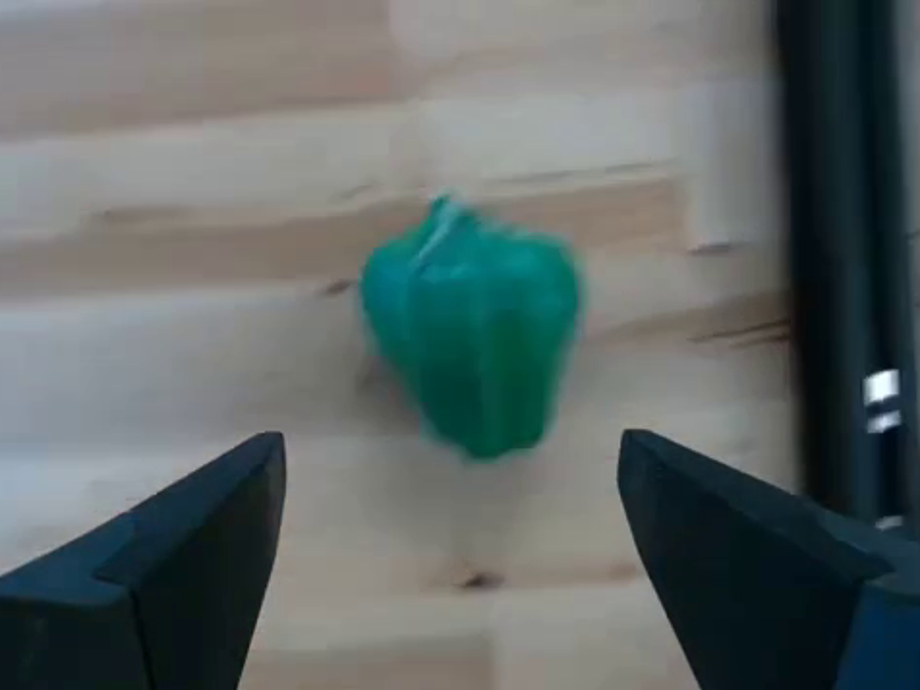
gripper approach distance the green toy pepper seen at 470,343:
3.2 centimeters
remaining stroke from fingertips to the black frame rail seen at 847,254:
5.8 centimeters
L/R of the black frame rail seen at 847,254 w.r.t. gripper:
Right
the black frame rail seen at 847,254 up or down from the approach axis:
Up
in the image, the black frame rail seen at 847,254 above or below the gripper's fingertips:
Above
